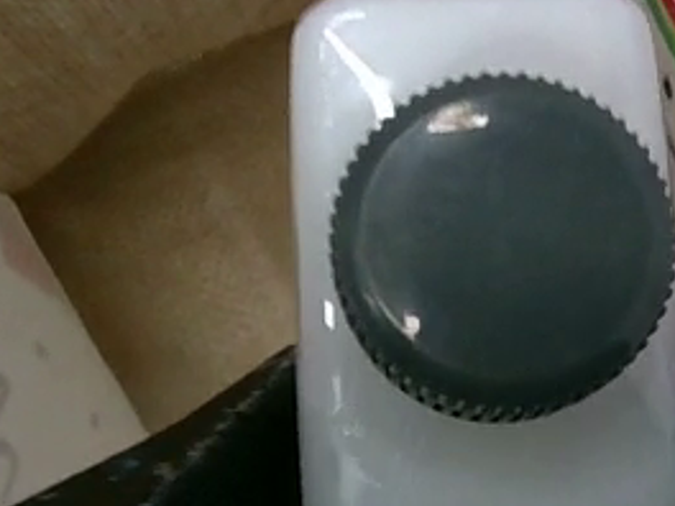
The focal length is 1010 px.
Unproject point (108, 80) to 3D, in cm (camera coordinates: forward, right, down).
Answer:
(23.3, -4.9, -3.8)

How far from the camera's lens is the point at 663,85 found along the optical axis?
0.471 ft

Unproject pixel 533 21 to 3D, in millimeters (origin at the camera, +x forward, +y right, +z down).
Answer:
(124, 24, -29)

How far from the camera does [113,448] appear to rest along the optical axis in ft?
0.787

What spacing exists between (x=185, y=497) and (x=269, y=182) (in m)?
0.193

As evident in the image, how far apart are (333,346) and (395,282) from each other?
2.0 cm

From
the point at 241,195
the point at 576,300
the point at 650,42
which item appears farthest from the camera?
the point at 241,195

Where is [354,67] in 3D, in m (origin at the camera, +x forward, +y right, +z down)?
(0.124, 0.002, -0.023)

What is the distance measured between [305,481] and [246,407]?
11mm

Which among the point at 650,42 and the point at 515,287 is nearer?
the point at 515,287

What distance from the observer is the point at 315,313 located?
0.391 ft

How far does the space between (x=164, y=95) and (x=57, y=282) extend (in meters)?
0.063

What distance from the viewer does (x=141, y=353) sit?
27.8cm

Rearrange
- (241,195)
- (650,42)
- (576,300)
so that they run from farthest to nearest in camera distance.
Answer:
(241,195) > (650,42) > (576,300)

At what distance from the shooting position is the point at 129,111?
0.952 ft

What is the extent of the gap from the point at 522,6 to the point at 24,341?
14.2 centimetres

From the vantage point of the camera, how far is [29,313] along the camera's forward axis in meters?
0.231

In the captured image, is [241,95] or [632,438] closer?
[632,438]

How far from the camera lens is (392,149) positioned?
104 mm

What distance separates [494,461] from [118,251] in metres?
0.187

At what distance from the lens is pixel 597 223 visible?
10.0cm

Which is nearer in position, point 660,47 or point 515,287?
point 515,287

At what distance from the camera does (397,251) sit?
102mm
